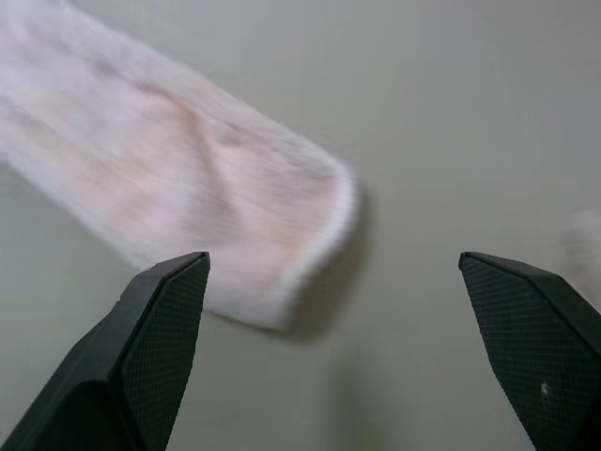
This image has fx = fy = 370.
Which of the surface at 283,256 and the surface at 115,131 is at the front, depth-wise?
The surface at 283,256.

Camera-to-surface at 349,183 range, in inches?
7.6 in.

what is distance of the surface at 163,318 to the camera
Measure in inches.
2.7 in.

